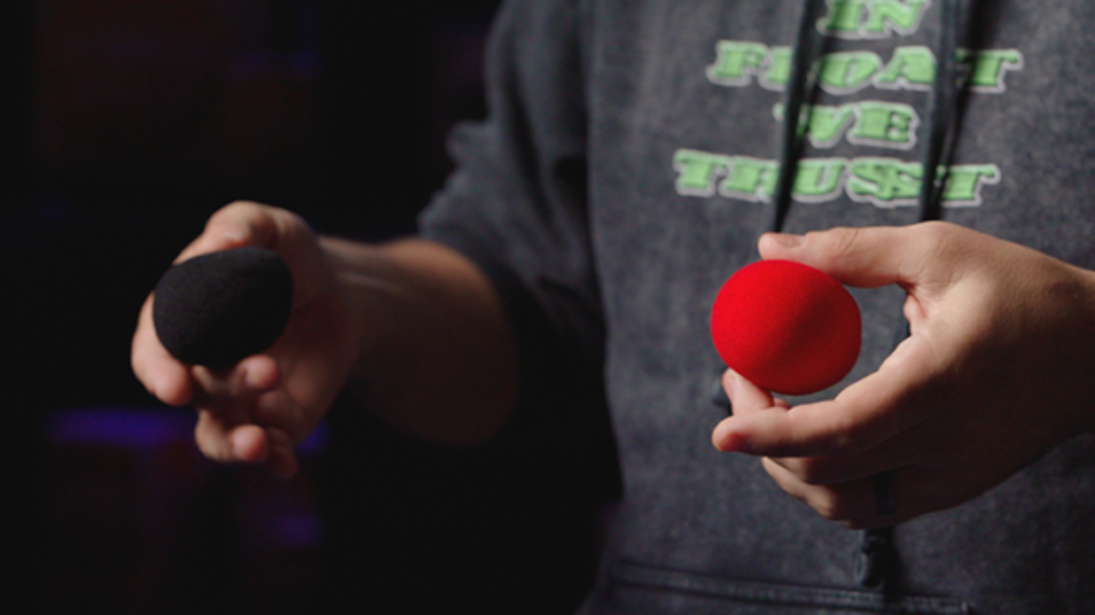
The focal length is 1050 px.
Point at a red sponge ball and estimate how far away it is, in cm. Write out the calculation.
Location: (787, 327)
Endpoints: (716, 302), (858, 354)
Apparent span = sqrt((858 - 716)^2 + (354 - 302)^2) = 151 px
Physical span: about 4.7 cm
Distance = focal length * physical span / apparent span = 1050 * 4.7 / 151 = 32.7 cm
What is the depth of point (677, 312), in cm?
47.9
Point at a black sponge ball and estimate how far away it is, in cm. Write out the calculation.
Location: (223, 305)
Endpoints: (156, 331), (291, 280)
Apparent span = sqrt((291 - 156)^2 + (331 - 280)^2) = 144 px
Physical span: about 5.0 cm
Distance = focal length * physical span / apparent span = 1050 * 5.0 / 144 = 36.5 cm
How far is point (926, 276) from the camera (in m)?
0.30
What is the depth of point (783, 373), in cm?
32.9
